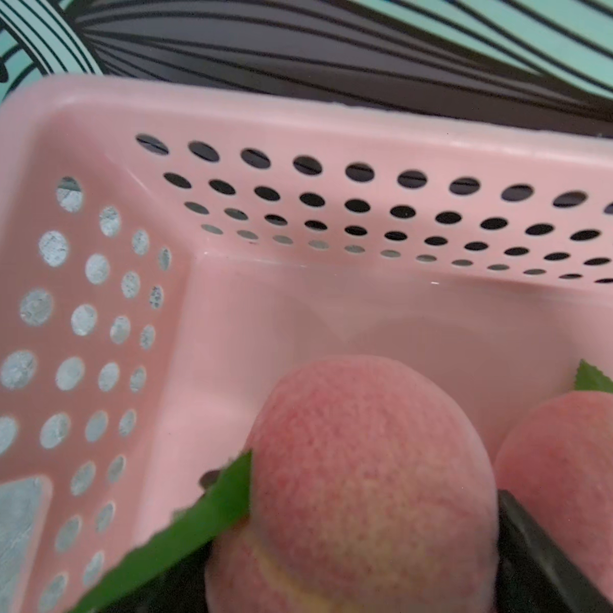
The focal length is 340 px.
how far do my fingers have to go to hit the basket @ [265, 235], each way
I need it in cm.
left by 3.5, up by 5.2 and forward by 7.2
how far sideways is the peach @ [371, 528] from the tool tip
I need it in cm.
right by 0.3
